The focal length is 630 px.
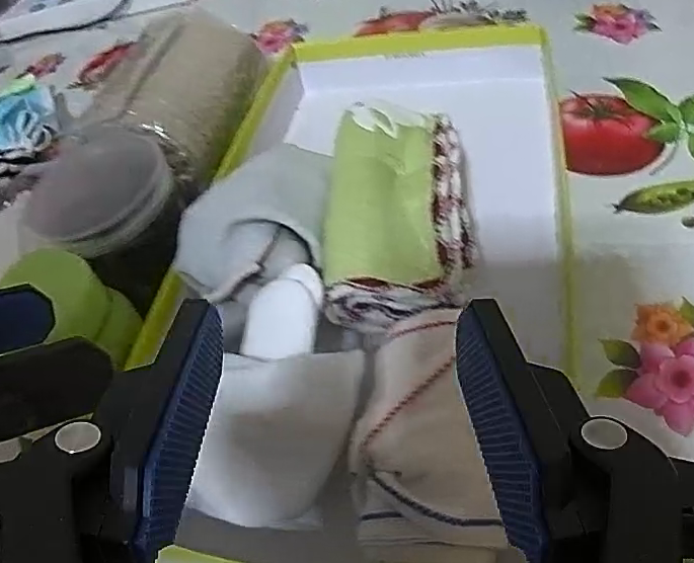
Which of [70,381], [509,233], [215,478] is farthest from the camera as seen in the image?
[509,233]

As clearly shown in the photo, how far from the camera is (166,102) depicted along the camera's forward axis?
0.288 meters

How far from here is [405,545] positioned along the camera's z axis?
0.511 feet

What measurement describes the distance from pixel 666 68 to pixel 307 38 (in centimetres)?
24.5

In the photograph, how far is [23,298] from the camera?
0.545 feet

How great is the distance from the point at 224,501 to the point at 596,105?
26.4 cm

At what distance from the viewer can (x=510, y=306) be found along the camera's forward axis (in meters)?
0.239

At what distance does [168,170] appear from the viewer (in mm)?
259

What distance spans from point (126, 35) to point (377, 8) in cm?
23.9

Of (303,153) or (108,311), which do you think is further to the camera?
(303,153)

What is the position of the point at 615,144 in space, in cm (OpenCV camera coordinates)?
(13.4, -6.4, 28.4)

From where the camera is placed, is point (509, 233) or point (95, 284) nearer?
point (95, 284)

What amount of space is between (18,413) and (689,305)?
0.742ft

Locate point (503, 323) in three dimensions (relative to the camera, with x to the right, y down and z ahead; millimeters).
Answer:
(28, 8, 112)

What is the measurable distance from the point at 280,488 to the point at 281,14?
1.270 ft

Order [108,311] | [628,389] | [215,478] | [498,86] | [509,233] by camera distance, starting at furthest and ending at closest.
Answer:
[498,86] > [509,233] > [108,311] > [628,389] > [215,478]

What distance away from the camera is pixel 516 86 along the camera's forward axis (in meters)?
0.326

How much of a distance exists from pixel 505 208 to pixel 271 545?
0.173 meters

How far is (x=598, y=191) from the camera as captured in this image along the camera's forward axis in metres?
0.267

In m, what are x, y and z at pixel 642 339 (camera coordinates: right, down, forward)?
(0.110, 0.026, 0.216)

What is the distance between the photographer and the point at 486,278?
251 millimetres

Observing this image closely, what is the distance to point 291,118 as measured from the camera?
348 mm

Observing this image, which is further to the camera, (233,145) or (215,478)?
(233,145)
